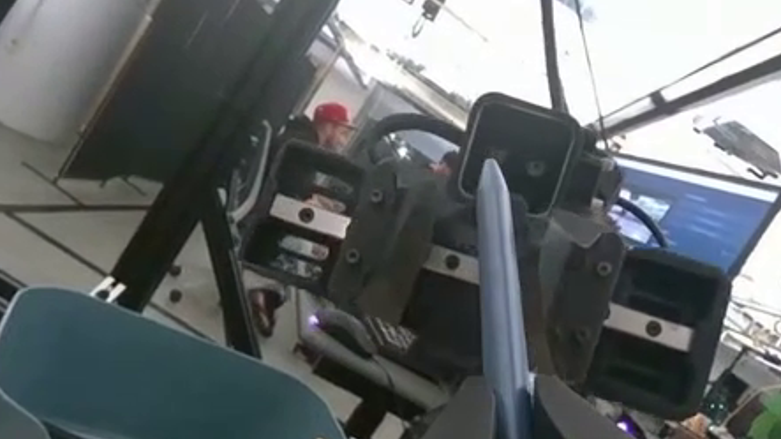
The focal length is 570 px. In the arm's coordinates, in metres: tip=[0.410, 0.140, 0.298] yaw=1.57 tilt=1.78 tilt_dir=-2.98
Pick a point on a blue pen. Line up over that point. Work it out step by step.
Blue pen: pixel (498, 314)
Spot straight below the gripper: (509, 396)
Offset right in the picture ≈ -0.010 m
Offset up in the picture ≈ 0.009 m
Picture right, in the arm's axes = (cos(yaw), sin(yaw)) = (cos(1.57), sin(1.57)) = (0.001, 1.000)
Picture up, in the arm's axes = (-sin(yaw), cos(yaw)) = (-1.000, 0.001)
Move = offset right × picture right + offset up × picture up = -0.010 × (0.001, 1.000) + 0.009 × (-1.000, 0.001) = (-0.009, -0.010) m
New position = tip + move = (0.410, 0.140) + (-0.009, -0.010) = (0.401, 0.130) m
Length of the move = √((-0.009)² + (-0.010)²) = 0.013 m
Lined up already (within 0.02 m)? 0.013 < 0.02, so yes
